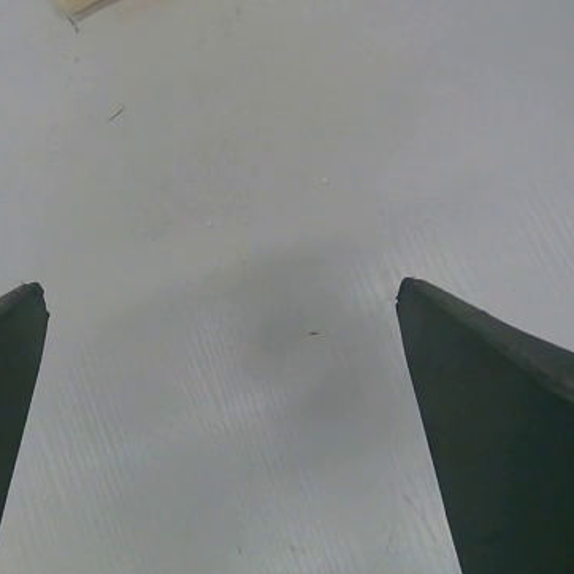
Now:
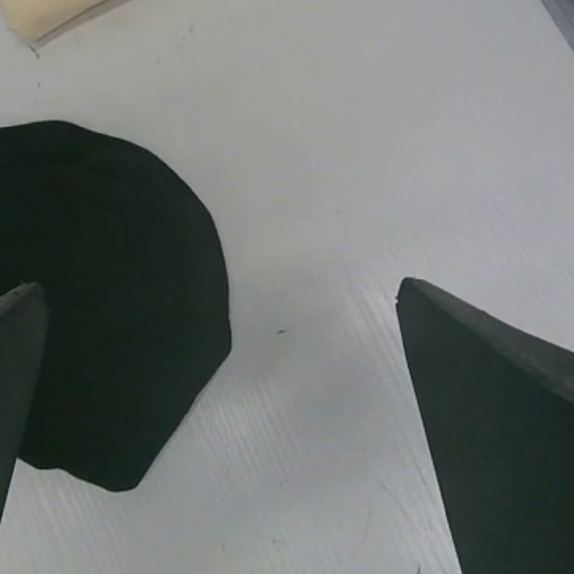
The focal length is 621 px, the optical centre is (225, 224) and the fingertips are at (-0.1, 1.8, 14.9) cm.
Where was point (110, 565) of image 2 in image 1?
[123, 560]
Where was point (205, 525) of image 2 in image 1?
[222, 527]
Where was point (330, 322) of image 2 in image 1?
[344, 314]
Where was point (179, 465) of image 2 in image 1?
[199, 464]
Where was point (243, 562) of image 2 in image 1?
[259, 567]
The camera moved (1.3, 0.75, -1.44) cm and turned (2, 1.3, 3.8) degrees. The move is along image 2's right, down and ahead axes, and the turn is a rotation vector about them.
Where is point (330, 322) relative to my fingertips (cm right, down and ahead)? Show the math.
Same point in image 1: (344, 314)
Lens distortion: small
Without the rotation = (344, 314) rotated by (-2, -1.3, -3.8) degrees = (336, 328)
Shift in x = 336 - 330 = 6 px, too small to triangulate
Estimated depth: about 34.6 cm
Right of the camera = (x - centre x) * depth / focal length = (330 - 225) * 34.6 / 621 = 5.9 cm
Down from the camera = (y - centre y) * depth / focal length = (322 - 224) * 34.6 / 621 = 5.5 cm
Offset = (right, down, depth) - fingertips = (5.9, 5.5, 34.6) - (-0.1, 1.8, 14.9) = (6.0, 3.7, 19.7) cm
Between the fingers? no
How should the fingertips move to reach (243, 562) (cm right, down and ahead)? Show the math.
Same point in image 1: (259, 567)
Lens distortion: small
Without the rotation = (259, 567) rotated by (-2, -1.3, -3.8) degrees = (269, 593)
Shift in y = 593 - 562 = 31 px
Pixels from centre = 593 - 224 = 369 px
Depth = (focal length * move down - pixels from centre * move ahead) / shift = (621 * 0.75 - 369 * (-1.44)) / 31 = (465.75 - (-531.36)) / 31 = 997.11 / 31 = 32.2 cm
Right of the camera: about 0.9 cm
Down from the camera: about 17.7 cm
Offset = (right, down, depth) - fingertips = (0.9, 17.7, 32.2) - (-0.1, 1.8, 14.9) = (1.0, 15.9, 17.3) cm
Between the fingers? no
